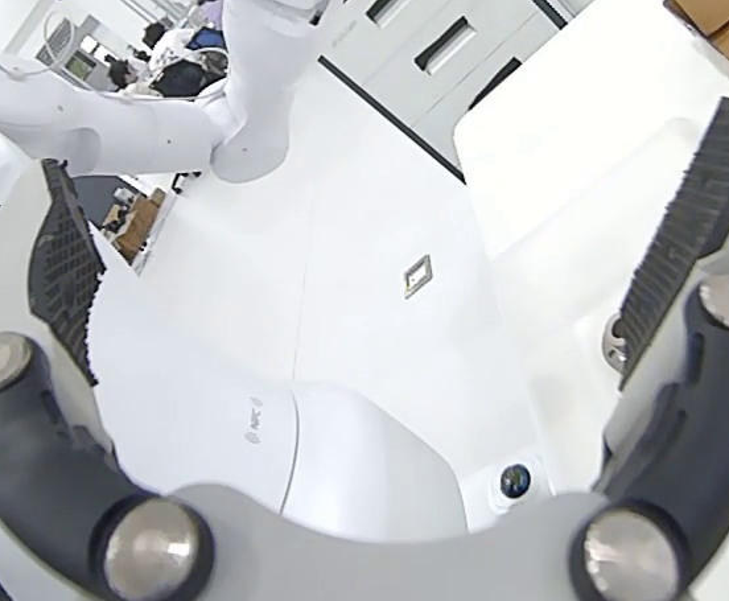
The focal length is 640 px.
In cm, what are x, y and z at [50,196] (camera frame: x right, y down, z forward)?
(-5.6, -1.8, 11.3)

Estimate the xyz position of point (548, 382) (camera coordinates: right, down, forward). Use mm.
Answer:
(150, 69, 565)

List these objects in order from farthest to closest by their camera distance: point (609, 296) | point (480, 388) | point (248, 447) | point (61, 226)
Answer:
point (480, 388) → point (609, 296) → point (248, 447) → point (61, 226)

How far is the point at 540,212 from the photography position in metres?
0.682

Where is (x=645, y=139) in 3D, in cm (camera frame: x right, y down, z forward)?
(26.8, -15.0, 59.3)

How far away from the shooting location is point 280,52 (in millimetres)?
555

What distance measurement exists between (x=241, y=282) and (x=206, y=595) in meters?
3.462

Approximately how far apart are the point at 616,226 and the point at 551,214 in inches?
3.74

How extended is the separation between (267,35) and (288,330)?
2257mm

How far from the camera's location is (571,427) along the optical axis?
523 millimetres

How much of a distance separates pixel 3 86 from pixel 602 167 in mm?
546

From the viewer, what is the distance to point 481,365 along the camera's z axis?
1674 mm

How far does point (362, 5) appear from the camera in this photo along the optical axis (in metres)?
1.004

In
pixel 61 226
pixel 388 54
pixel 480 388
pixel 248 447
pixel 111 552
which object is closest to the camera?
pixel 111 552

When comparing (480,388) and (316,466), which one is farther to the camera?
(480,388)

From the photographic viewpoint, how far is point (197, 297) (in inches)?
149.74

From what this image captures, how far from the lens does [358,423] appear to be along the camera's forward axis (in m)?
0.559

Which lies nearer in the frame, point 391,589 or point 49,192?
point 391,589

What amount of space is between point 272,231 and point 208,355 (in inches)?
119.53

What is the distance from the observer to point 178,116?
0.616m

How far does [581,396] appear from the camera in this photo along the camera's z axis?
20.71 inches

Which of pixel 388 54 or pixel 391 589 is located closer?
pixel 391 589
